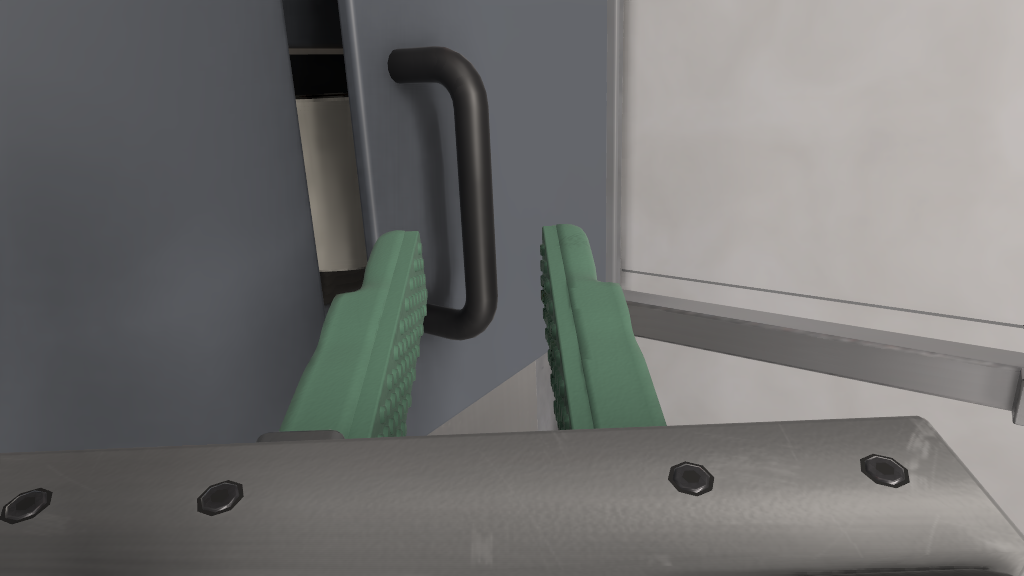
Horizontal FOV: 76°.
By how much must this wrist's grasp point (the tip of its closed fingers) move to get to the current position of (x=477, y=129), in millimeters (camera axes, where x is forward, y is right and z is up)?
(19, -2, 38)

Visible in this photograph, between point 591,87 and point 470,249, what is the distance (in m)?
0.137

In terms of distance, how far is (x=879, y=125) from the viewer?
68.85 inches

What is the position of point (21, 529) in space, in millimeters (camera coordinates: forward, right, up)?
(68, -50, -25)

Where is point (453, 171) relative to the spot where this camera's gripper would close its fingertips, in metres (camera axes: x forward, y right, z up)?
(0.060, -0.013, 0.034)

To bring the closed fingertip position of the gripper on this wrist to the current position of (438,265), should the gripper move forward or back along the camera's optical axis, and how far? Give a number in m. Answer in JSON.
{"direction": "forward", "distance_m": 0.061}

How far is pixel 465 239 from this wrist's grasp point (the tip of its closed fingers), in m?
0.032

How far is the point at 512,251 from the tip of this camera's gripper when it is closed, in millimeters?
98

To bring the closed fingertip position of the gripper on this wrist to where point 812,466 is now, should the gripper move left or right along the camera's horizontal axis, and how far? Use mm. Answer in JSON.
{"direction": "right", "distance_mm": 40}

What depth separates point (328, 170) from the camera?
0.764 feet

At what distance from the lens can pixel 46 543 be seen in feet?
0.216

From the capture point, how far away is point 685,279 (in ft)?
7.161

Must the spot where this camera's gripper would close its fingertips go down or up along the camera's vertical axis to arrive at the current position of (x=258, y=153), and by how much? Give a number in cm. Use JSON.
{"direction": "up", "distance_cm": 3.2}

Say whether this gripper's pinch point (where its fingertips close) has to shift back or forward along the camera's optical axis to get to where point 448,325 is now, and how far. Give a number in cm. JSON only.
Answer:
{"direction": "forward", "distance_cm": 4.5}

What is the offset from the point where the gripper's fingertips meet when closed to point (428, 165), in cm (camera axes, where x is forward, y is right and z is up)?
(4.9, -2.0, 3.4)

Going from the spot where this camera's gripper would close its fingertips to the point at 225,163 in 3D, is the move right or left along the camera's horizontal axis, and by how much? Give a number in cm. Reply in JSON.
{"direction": "left", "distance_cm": 7.1}

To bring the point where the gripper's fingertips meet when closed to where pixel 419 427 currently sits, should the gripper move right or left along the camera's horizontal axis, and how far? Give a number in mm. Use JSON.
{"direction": "left", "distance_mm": 25}

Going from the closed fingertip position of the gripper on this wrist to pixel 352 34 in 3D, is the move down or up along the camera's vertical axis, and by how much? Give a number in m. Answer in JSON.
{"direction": "up", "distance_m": 0.064}

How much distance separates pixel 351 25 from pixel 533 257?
0.124 m

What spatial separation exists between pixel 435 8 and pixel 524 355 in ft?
0.464
